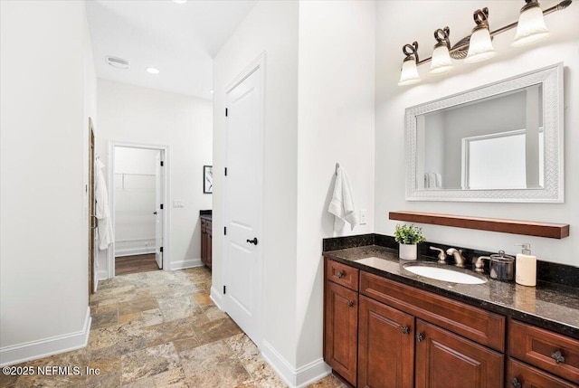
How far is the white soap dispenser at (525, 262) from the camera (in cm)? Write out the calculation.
Edge pixels: (525, 243), (525, 286)
Physical size ~ 20.9 cm
Size in pixels = 286 - 243 = 43 px
Focal length ~ 280 px
Depth = focal length * physical size / size in pixels = 280 * 20.9 / 43 = 136.1 cm
